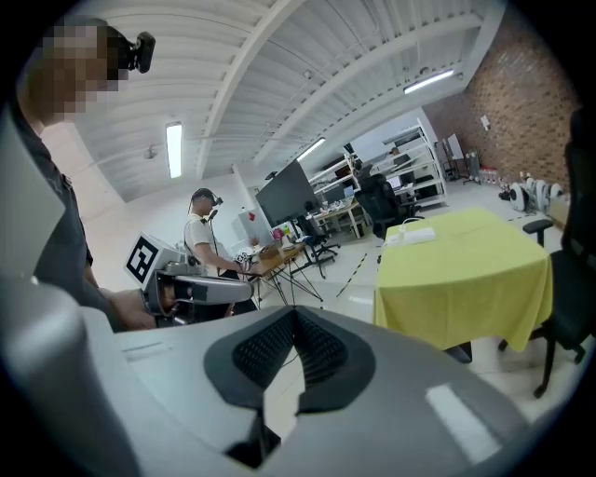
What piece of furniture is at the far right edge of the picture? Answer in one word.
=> Chair
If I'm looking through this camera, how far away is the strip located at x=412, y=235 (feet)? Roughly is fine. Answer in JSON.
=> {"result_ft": 2}
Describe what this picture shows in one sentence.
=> A fisheye view from a gripper shows a bright workshop with two people wearing head-mounted gear, a table with a yellow cloth, office chairs and shelves.
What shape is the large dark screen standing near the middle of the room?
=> The screen is rectangular.
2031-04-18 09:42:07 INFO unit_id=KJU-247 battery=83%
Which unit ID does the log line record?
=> The log line records the unit ID KJU-247.
